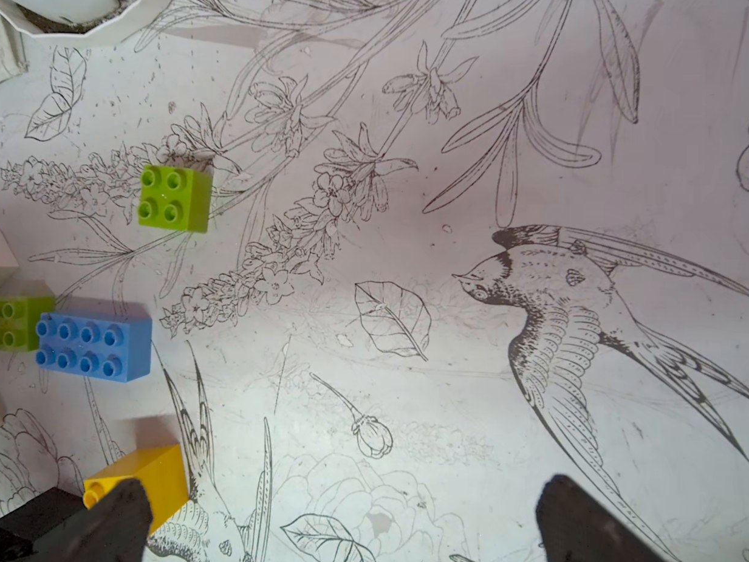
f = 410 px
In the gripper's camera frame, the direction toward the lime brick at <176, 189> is up.
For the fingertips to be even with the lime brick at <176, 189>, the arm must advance 5.8 inches.
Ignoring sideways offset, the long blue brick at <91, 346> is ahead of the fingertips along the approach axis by 5.1 inches.
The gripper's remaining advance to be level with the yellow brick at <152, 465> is 3.6 inches.
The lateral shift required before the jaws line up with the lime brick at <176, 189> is 3.5 inches left.
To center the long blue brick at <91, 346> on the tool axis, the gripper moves 5.8 inches left and 2.2 inches down.
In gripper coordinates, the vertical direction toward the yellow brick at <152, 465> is down.
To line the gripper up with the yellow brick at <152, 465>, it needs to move 4.1 inches left.
